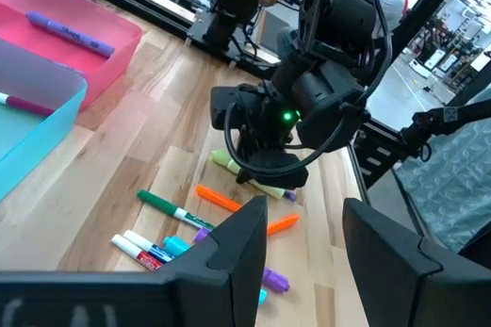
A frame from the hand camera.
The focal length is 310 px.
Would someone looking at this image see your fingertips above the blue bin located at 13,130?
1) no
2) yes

1

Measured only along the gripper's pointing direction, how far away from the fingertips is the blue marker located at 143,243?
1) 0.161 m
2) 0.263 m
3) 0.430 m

1

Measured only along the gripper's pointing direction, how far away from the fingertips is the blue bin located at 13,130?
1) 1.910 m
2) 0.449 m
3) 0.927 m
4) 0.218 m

4

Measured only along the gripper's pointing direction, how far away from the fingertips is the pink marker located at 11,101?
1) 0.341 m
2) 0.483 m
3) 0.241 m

3

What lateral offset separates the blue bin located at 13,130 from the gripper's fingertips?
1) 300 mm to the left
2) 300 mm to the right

1

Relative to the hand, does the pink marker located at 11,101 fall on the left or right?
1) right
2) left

2

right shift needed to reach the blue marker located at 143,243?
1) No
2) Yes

1

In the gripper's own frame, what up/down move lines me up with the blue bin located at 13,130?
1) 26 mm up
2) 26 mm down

2

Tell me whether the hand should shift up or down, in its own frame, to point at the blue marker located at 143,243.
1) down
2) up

1

